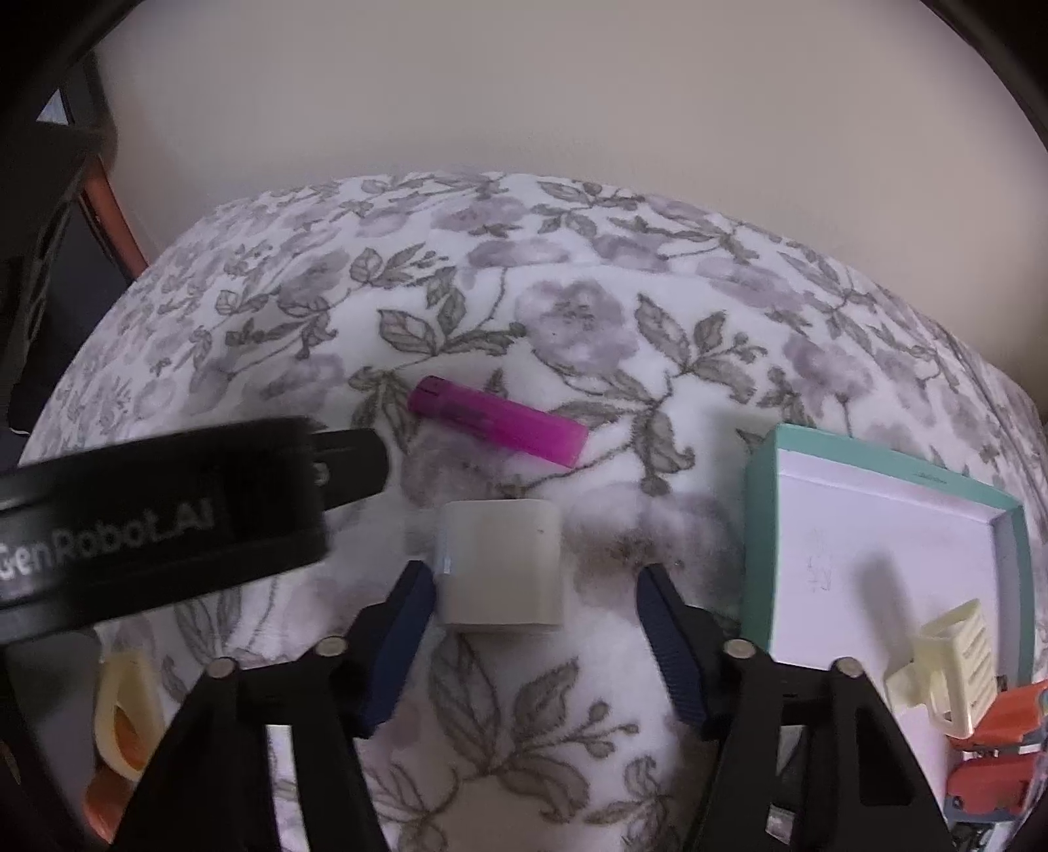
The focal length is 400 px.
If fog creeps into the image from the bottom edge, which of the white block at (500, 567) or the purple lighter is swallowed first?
The white block.
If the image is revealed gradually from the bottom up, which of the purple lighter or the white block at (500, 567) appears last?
The purple lighter.
